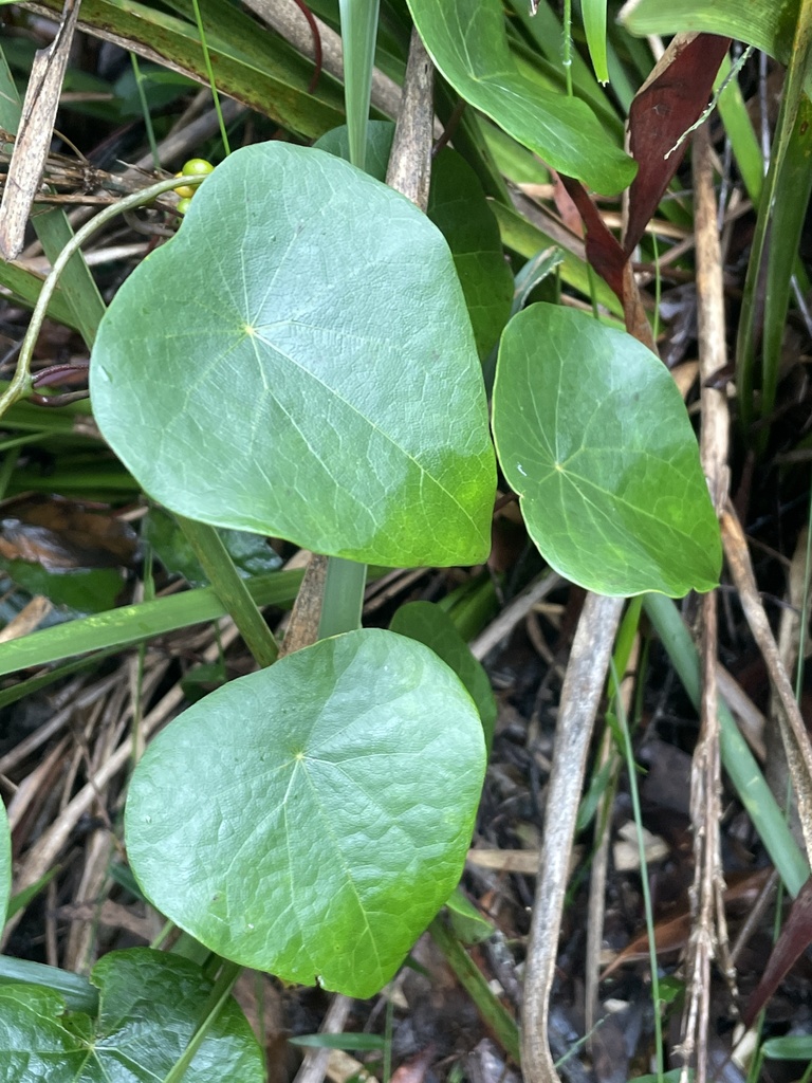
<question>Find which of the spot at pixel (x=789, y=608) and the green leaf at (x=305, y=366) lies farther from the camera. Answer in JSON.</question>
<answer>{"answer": "spot at pixel (x=789, y=608)"}</answer>
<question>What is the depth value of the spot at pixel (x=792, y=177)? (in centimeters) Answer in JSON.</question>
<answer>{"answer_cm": 27.7}</answer>
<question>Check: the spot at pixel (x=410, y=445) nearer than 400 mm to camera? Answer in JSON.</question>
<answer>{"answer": true}</answer>
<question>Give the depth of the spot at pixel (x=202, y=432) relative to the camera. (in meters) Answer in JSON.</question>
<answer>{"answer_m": 0.212}</answer>
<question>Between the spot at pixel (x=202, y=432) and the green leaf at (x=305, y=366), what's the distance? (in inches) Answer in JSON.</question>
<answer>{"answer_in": 1.1}</answer>
